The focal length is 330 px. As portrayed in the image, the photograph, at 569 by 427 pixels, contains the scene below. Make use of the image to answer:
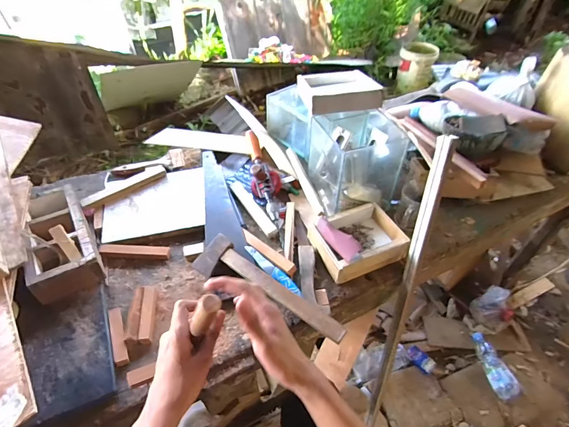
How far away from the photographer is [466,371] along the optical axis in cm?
126.4

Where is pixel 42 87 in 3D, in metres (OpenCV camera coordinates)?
(-1.504, -0.781, 2.078)

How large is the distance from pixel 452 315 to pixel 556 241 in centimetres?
78.7

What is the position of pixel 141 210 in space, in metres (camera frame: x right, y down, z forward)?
(-0.329, -0.006, 0.769)

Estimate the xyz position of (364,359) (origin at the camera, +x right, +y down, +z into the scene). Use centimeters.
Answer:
(30.8, 56.4, 128.7)

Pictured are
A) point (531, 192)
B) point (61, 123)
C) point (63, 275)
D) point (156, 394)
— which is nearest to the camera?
point (156, 394)

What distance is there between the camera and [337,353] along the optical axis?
122.9 cm

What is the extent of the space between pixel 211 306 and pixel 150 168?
0.62m

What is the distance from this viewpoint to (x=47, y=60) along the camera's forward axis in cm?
190.3

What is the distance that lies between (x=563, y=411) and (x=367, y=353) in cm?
72.2

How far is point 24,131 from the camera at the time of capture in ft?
3.05

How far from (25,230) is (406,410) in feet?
4.08

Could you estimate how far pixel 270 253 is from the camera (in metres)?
0.68

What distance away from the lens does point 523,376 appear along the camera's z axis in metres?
1.28

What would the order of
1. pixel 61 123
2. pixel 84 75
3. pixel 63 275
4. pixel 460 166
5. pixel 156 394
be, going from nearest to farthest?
pixel 156 394 < pixel 63 275 < pixel 460 166 < pixel 84 75 < pixel 61 123

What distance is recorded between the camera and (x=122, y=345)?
0.56 meters

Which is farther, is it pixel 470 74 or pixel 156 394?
pixel 470 74

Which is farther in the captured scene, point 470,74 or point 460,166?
point 470,74

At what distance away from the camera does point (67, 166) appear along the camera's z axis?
7.559ft

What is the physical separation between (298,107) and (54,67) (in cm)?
181.5

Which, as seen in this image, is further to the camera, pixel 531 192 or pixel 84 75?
pixel 84 75

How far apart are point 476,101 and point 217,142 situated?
71.4cm

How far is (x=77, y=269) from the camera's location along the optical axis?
1.955ft
